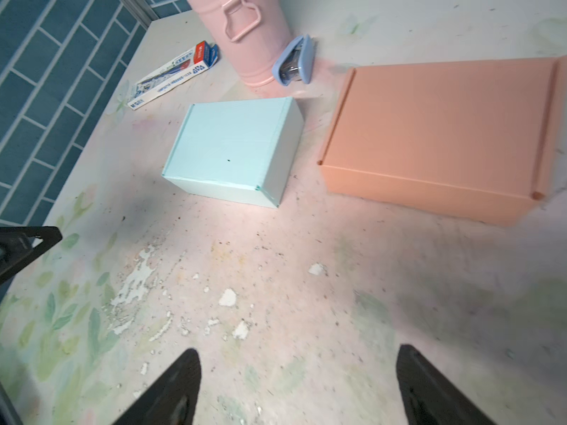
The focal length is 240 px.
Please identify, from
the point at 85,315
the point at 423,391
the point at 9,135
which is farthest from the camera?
the point at 9,135

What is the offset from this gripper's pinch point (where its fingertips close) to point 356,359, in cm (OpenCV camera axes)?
(5.5, 5.6, 9.3)

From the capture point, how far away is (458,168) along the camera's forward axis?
0.529ft

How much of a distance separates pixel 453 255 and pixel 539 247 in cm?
5.3

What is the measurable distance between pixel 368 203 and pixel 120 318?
335 millimetres

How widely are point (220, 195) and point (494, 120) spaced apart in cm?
26.3

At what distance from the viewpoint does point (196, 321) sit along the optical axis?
26.3 centimetres

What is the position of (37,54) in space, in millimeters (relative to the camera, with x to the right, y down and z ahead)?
(-475, -287, 503)

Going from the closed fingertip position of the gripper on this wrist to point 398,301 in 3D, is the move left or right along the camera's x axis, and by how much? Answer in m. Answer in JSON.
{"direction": "right", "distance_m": 0.089}

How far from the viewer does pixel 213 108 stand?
1.014 feet

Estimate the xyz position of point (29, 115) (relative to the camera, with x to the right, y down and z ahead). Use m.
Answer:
(-0.497, -0.178, 0.506)

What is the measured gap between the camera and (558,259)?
153mm

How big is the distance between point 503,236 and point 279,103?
229 mm

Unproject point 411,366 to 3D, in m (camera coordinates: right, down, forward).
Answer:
(0.043, 0.049, 0.077)

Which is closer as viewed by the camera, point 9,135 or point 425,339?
point 425,339

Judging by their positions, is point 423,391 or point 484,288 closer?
point 423,391

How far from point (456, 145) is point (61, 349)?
0.525 m

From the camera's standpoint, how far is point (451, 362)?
0.159 meters

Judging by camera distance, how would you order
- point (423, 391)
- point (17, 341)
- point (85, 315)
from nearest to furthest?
1. point (423, 391)
2. point (85, 315)
3. point (17, 341)

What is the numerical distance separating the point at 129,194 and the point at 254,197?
263mm

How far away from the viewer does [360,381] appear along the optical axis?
17.9 centimetres

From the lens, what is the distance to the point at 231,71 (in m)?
0.396

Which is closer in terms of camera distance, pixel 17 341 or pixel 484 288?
pixel 484 288

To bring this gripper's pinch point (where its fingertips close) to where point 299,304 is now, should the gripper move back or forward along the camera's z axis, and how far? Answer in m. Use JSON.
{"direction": "forward", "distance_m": 0.128}

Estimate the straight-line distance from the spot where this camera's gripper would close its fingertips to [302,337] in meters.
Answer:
0.128

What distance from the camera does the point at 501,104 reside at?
0.538 feet

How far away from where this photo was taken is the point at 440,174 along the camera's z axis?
16.5 centimetres
